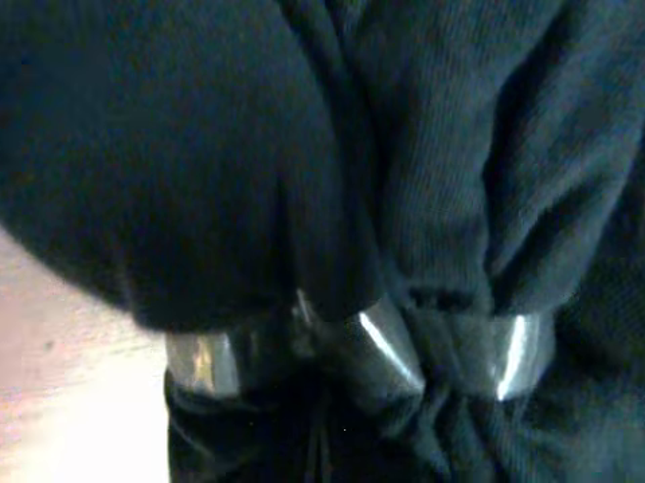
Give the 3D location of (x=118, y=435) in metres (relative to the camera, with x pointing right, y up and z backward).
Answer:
(-0.073, -0.070, -0.156)

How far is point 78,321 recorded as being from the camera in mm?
143

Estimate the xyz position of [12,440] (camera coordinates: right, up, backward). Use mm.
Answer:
(-117, -75, -163)

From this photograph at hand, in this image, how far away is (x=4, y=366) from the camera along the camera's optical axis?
0.500 feet

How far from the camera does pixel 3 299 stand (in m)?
0.144

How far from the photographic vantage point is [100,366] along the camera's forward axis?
14.8cm

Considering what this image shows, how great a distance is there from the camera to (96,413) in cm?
15.4

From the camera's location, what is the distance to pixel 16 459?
165mm

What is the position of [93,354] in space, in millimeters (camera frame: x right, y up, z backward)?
(-77, -38, -146)

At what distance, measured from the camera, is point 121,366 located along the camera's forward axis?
0.481 feet

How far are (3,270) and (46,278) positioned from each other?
0.049 feet

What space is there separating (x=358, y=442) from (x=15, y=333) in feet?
0.451

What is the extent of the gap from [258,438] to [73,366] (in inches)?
3.36

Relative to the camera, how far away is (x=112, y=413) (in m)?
0.153

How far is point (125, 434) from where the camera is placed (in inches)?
6.12
